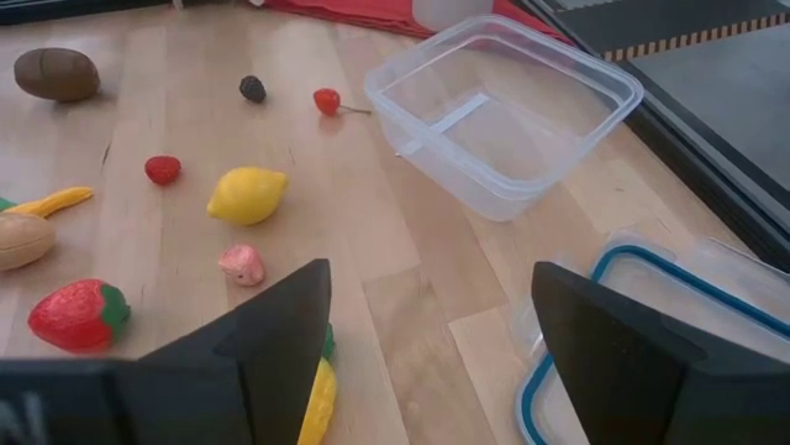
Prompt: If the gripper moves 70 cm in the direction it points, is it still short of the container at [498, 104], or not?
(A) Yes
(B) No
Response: (B) No

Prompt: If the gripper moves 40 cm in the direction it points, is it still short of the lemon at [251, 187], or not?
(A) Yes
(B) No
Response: (B) No

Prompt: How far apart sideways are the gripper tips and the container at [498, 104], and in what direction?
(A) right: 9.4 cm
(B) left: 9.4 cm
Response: (A) right: 9.4 cm

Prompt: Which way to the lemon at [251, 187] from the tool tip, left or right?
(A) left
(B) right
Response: (A) left

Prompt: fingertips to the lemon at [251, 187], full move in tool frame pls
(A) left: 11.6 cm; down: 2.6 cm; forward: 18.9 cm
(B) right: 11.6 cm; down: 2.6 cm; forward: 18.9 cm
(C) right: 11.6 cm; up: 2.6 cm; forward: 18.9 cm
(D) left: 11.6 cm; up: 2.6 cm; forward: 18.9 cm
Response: (A) left: 11.6 cm; down: 2.6 cm; forward: 18.9 cm

